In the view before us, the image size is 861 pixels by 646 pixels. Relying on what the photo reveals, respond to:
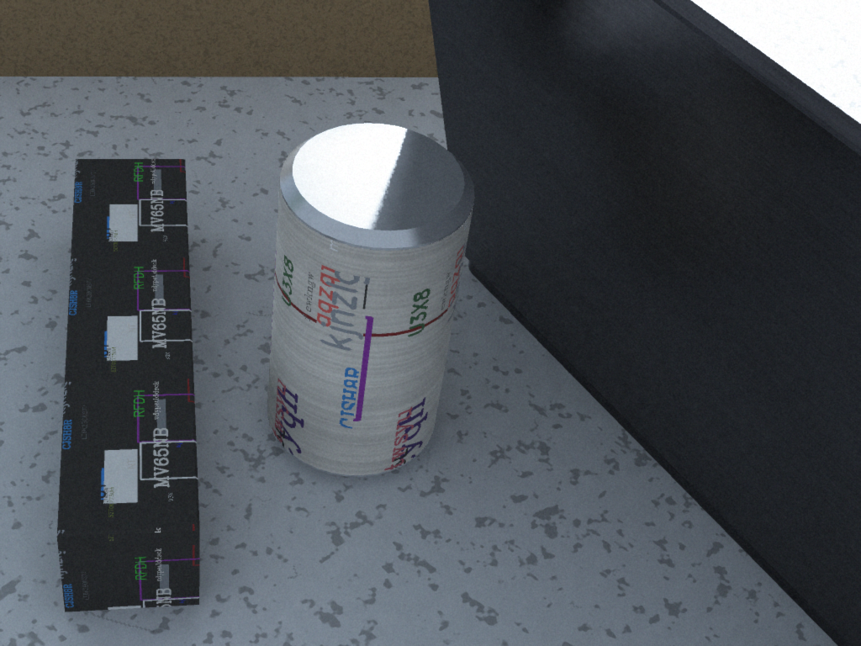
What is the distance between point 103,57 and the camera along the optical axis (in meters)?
0.69

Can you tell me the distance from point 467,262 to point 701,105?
0.813 ft

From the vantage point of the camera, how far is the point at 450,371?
582 millimetres

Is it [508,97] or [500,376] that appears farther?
[500,376]

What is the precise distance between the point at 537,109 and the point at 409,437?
0.431 ft

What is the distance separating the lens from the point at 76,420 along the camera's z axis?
0.48 m

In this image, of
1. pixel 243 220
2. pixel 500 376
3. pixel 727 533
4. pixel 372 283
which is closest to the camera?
pixel 372 283

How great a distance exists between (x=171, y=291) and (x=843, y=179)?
0.27 m

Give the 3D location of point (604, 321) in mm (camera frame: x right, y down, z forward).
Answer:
(65, 0, 531)

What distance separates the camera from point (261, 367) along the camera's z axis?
571mm

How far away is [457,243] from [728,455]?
12.5 cm

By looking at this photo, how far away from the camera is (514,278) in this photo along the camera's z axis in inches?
23.11

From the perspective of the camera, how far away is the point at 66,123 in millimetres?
672

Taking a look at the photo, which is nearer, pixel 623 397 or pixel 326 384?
pixel 326 384

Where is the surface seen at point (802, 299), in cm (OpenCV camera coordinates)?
(10.6, -0.7, 40.3)

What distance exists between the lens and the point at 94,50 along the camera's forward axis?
27.21 inches

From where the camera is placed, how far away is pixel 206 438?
1.773 ft
